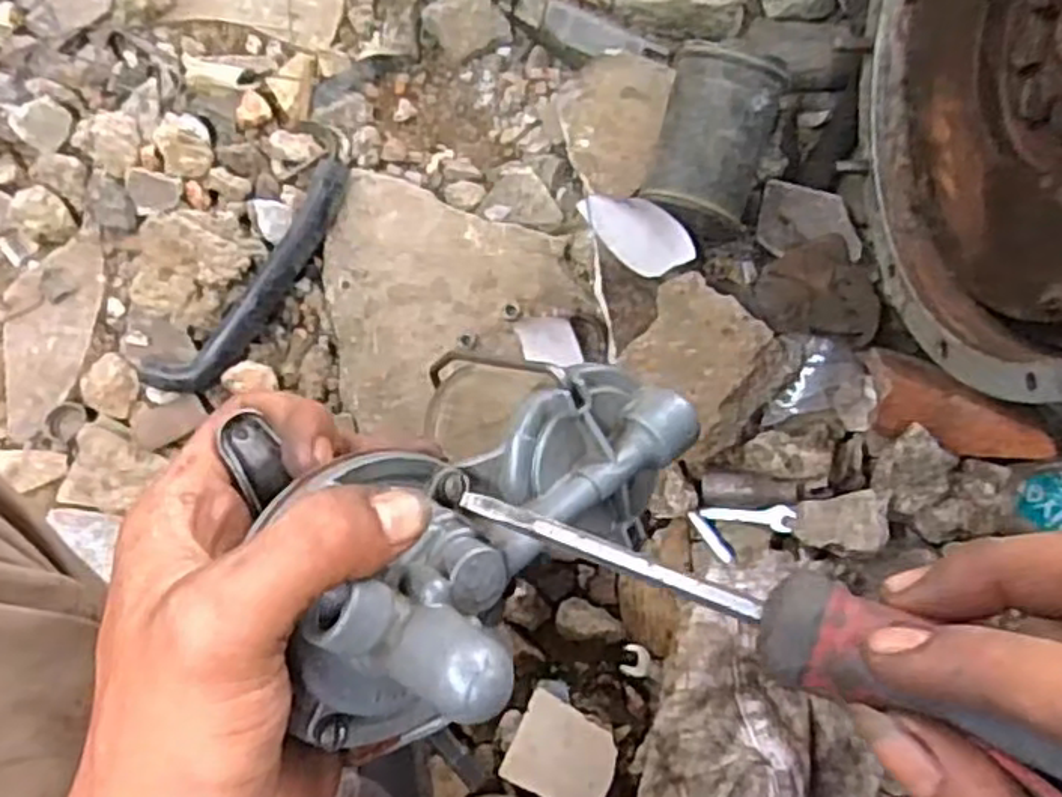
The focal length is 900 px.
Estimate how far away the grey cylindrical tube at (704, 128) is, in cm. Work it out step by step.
Edges: (747, 52), (695, 235)
Physical size ~ 13.6 cm
Size in the image = sqrt((747 - 695)**2 + (235 - 52)**2) = 190 px
Depth = focal length * physical size / size in the image = 900 * 13.6 / 190 = 64.4 cm
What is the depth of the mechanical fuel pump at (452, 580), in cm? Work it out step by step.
Edges: (291, 733), (691, 405)
Physical size ~ 13.9 cm
Size in the image = sqrt((691 - 291)**2 + (733 - 405)**2) = 517 px
Depth = focal length * physical size / size in the image = 900 * 13.9 / 517 = 24.2 cm
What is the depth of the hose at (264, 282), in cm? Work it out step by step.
Edges: (348, 168), (153, 388)
Physical size ~ 21.6 cm
Size in the image = sqrt((348 - 153)**2 + (388 - 168)**2) = 294 px
Depth = focal length * physical size / size in the image = 900 * 21.6 / 294 = 66.1 cm
